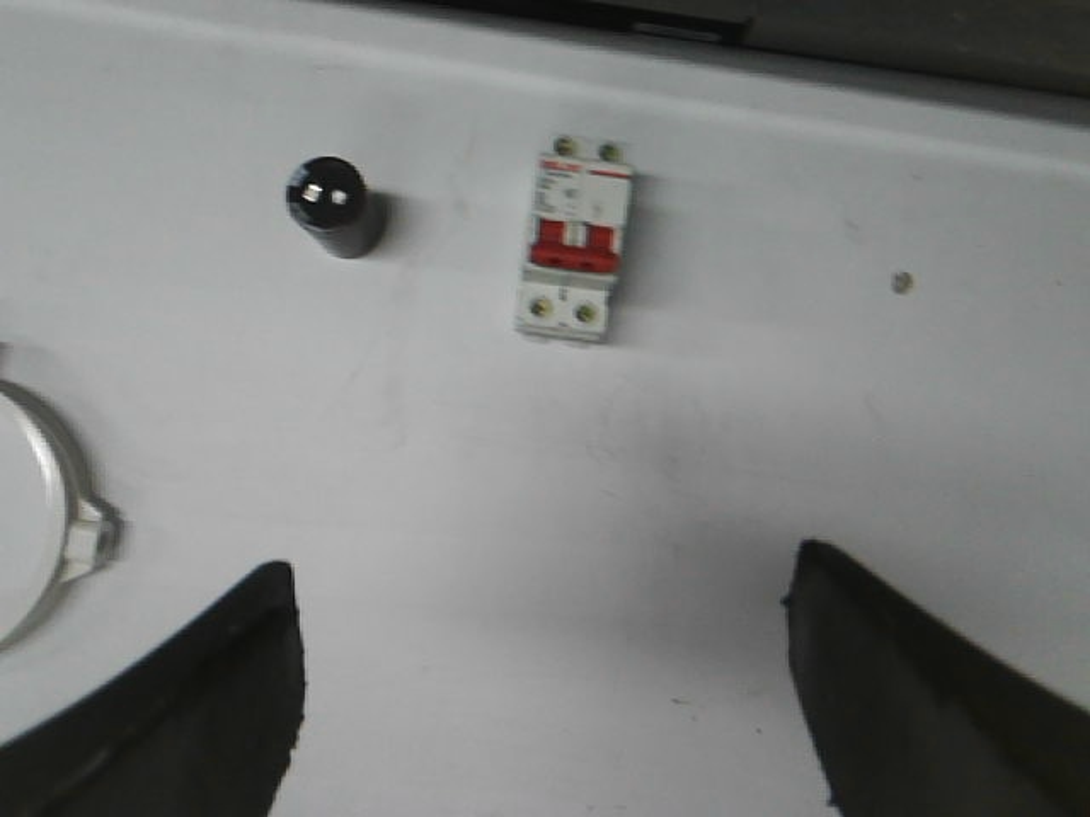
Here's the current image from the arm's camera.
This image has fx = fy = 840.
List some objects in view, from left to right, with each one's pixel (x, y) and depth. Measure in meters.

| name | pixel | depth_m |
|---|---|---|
| round white metal clamp | [55, 531] | 0.347 |
| black cylinder | [326, 196] | 0.320 |
| white circuit breaker | [571, 268] | 0.298 |
| small metal nut | [901, 283] | 0.376 |

